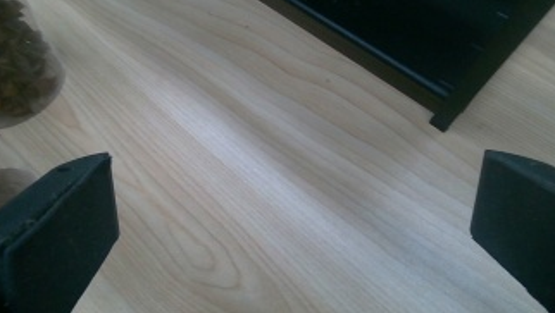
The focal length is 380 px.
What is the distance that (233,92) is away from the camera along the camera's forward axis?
0.21 m

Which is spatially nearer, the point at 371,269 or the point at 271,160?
the point at 371,269

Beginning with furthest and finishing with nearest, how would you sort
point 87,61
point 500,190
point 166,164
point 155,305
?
point 87,61
point 166,164
point 155,305
point 500,190

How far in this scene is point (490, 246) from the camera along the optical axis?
0.09 meters

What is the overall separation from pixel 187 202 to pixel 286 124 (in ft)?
0.22

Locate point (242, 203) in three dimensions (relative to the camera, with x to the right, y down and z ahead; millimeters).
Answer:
(-17, 23, 182)

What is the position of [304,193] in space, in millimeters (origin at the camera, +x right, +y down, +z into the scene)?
(13, 18, 188)

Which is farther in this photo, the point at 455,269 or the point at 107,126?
the point at 107,126

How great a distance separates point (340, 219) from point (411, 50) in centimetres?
11.0

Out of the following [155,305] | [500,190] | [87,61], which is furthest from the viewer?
[87,61]

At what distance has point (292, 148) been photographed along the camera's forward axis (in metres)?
0.20

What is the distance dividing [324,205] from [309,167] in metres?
0.02

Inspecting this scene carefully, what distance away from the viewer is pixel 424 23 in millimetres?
233

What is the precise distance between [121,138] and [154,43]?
70mm

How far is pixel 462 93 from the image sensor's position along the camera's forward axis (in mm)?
186

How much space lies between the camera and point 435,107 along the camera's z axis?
0.702 feet

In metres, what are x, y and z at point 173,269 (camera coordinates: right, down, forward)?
(-0.046, 0.050, 0.165)

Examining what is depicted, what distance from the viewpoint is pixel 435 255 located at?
178 mm

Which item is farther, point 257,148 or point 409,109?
point 409,109

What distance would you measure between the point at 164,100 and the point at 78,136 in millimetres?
49

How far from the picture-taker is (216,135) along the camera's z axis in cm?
19.9

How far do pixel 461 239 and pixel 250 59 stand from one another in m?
0.15

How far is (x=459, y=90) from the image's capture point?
0.18 metres
